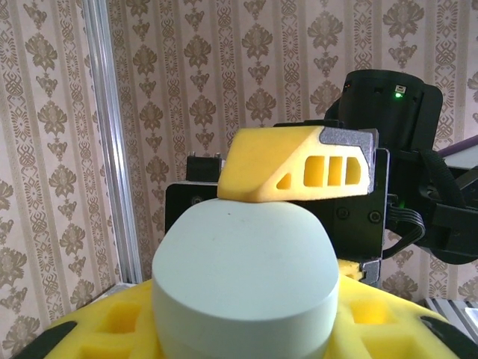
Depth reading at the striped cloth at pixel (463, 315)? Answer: 54.3 cm
